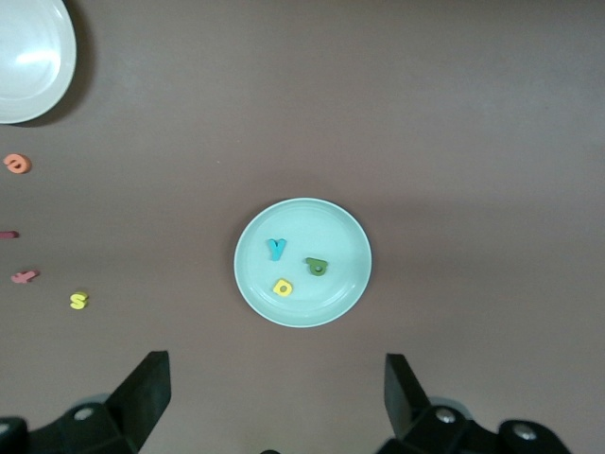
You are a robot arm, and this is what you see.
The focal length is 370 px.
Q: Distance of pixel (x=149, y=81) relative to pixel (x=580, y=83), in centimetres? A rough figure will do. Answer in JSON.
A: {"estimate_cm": 59}
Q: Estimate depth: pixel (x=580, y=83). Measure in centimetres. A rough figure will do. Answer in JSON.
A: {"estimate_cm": 51}
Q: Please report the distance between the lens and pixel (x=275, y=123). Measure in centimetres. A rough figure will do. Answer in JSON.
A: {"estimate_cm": 50}
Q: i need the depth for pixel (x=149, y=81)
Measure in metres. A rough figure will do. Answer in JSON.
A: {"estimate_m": 0.48}
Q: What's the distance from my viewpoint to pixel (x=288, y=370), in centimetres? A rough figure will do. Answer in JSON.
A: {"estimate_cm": 60}
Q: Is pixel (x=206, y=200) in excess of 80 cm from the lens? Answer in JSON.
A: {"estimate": false}
